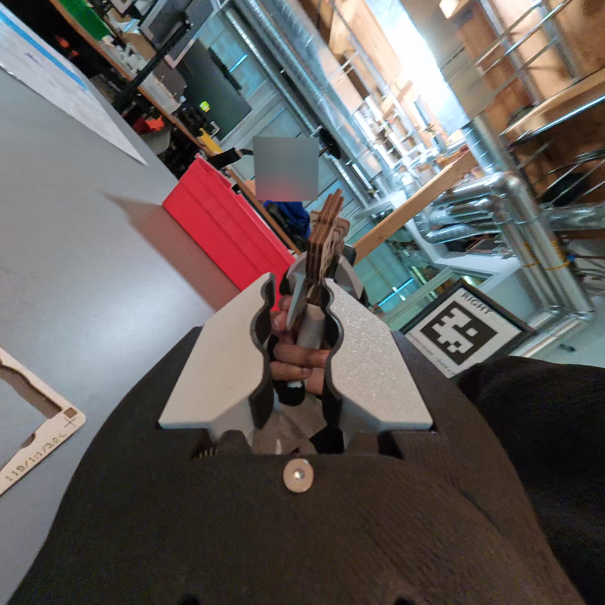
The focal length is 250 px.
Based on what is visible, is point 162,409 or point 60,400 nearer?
point 162,409

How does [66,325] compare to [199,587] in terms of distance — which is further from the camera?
[66,325]

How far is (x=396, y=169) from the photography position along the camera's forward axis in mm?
4234

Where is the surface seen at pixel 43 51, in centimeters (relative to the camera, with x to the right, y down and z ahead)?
(-47.2, -45.6, 46.2)

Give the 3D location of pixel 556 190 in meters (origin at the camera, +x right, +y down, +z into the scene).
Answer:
(2.499, -1.100, 2.493)

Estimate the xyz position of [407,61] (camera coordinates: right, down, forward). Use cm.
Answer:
(94.6, -216.9, 228.5)

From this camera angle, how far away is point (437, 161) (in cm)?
353.3

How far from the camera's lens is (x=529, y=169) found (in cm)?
272.7

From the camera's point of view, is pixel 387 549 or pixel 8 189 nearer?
pixel 387 549

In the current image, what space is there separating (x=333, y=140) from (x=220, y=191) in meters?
3.19

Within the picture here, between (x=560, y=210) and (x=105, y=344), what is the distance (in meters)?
3.21

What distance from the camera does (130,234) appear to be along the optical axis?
0.932 ft

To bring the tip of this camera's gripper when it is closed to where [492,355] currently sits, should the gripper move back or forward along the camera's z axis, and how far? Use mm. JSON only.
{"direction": "forward", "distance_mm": 584}

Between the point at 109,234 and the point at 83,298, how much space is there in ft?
0.35

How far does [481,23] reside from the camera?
2.38m

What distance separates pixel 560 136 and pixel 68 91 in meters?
3.75

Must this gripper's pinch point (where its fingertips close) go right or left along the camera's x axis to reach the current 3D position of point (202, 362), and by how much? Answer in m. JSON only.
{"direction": "left", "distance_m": 0.031}

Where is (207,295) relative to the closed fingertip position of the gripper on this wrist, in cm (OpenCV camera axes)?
(-12.7, 0.5, 18.8)

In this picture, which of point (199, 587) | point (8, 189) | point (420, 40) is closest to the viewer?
point (199, 587)

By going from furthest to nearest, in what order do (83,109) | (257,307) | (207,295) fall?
(83,109) → (207,295) → (257,307)

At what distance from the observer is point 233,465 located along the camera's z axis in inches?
2.03

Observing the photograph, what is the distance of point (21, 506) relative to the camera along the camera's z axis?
9.3 cm

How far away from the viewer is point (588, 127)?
2244 mm

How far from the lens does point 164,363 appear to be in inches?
3.13

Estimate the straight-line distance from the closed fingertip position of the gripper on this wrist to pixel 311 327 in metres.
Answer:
0.10

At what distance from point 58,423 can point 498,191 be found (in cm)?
295.2

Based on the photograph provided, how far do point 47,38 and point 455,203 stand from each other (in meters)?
3.79
